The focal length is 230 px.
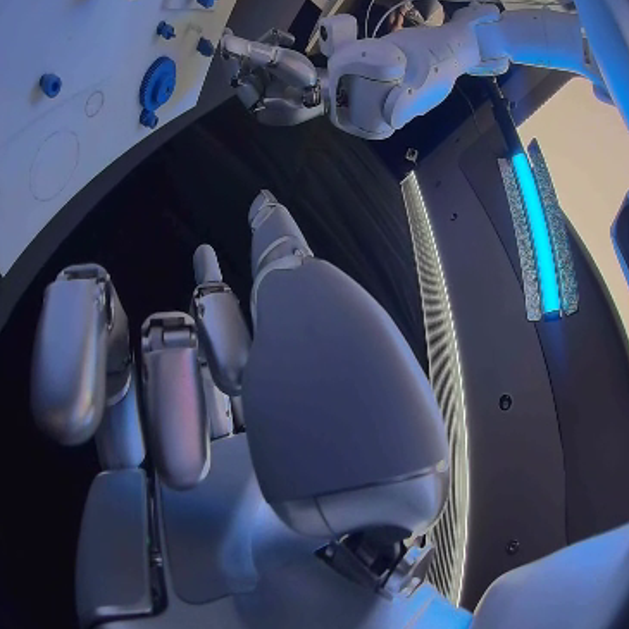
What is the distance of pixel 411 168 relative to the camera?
265.6 centimetres

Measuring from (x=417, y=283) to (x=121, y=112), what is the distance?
199.4 centimetres

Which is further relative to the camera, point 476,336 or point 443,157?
point 443,157

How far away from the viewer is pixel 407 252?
1909mm

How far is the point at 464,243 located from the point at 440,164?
3.887 ft

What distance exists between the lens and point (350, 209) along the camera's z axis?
139.9cm

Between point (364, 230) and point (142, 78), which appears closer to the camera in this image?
point (142, 78)

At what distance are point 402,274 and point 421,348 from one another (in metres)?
0.44

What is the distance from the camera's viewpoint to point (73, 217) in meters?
0.17

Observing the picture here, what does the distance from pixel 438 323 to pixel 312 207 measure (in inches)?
43.20

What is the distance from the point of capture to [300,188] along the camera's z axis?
107.3 centimetres

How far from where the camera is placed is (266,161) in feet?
3.11

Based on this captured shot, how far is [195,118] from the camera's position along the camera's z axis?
37.4cm

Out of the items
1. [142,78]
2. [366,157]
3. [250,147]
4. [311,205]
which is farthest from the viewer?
[366,157]

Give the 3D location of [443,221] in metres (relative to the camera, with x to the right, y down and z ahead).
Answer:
(1.217, -0.657, 1.937)

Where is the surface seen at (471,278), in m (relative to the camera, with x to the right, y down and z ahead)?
(1.142, -0.187, 1.494)

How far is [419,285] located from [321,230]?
44.63 inches

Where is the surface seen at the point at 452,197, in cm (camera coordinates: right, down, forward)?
(137.2, -86.8, 196.6)

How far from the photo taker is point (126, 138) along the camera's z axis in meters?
0.20

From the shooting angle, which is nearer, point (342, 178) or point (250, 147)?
point (250, 147)

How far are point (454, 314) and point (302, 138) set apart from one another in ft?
4.52

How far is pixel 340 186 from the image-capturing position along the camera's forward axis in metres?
1.42

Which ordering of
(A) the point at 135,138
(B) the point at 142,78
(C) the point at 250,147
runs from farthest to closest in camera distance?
(C) the point at 250,147
(A) the point at 135,138
(B) the point at 142,78
